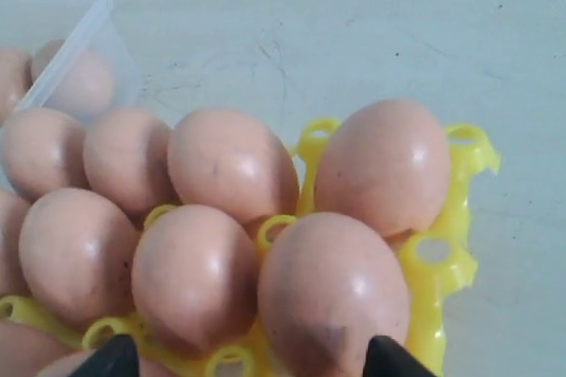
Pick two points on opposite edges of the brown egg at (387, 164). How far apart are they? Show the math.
True span ≈ 4.0 cm
Edges: (329, 141), (448, 188)
Apparent span = √((448 − 329)² + (188 − 141)²) = 128 px
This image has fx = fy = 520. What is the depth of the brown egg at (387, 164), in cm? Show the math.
Depth = focal length × true span ÷ apparent span = 520 × 4.0 ÷ 128 = 16.2 cm
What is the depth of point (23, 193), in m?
0.223
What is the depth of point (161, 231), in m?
0.155
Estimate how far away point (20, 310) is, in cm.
19.1
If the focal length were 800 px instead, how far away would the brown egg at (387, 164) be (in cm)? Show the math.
Depth = focal length × true span ÷ apparent span = 800 × 4.0 ÷ 128 = 25.0 cm
